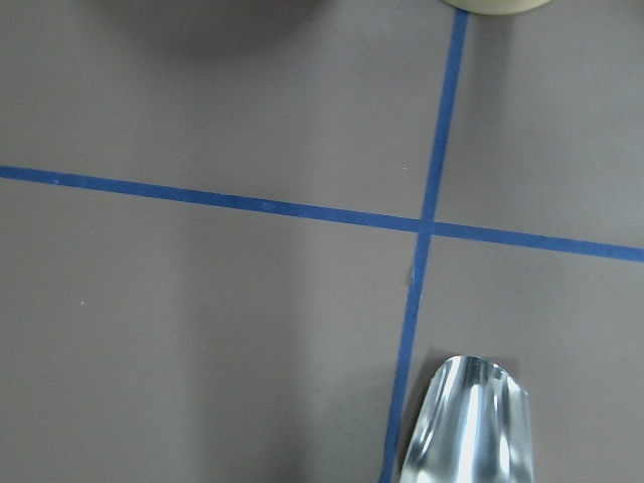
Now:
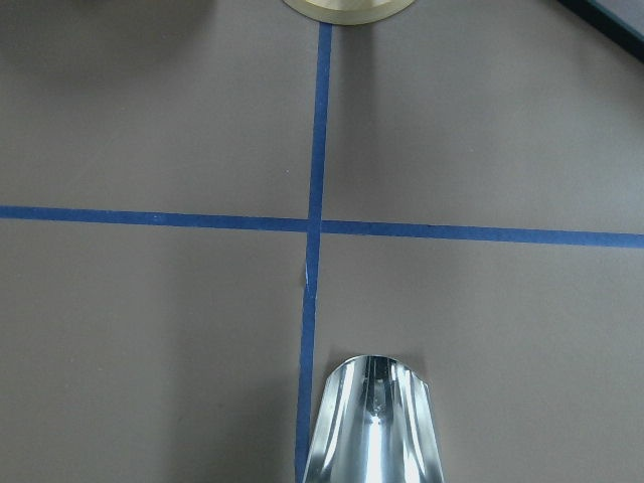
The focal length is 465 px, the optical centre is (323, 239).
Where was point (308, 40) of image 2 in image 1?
[440, 27]
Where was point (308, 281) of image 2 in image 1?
[414, 281]
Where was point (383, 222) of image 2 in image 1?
[497, 230]
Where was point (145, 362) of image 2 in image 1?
[248, 344]
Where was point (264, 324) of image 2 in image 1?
[367, 318]
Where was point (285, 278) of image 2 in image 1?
[392, 276]
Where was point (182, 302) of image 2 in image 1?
[288, 290]
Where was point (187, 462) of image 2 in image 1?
[285, 436]
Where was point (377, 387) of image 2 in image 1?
[476, 386]
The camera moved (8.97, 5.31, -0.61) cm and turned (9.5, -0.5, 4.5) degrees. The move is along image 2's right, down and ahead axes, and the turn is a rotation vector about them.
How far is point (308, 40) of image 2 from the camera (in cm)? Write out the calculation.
In image 1: (440, 27)
Lens distortion: small
Without the rotation = (440, 27) rotated by (-9.5, 0.5, -4.5) degrees = (424, 106)
Shift in x = 424 - 308 = 116 px
Pixels from centre = 424 - 323 = 101 px
Depth = (focal length * move right - pixels from centre * move ahead) / shift = (465 * 8.97 - 101 * (-0.61)) / 116 = (4171.05 - (-61.61)) / 116 = 4232.66 / 116 = 36.5 cm
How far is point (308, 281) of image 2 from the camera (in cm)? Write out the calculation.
In image 1: (414, 281)
Lens distortion: small
Without the rotation = (414, 281) rotated by (-9.5, 0.5, -4.5) degrees = (427, 353)
Shift in x = 427 - 308 = 119 px
Pixels from centre = 427 - 323 = 104 px
Depth = (focal length * move right - pixels from centre * move ahead) / shift = (465 * 8.97 - 104 * (-0.61)) / 119 = (4171.05 - (-63.44)) / 119 = 4234.49 / 119 = 35.6 cm
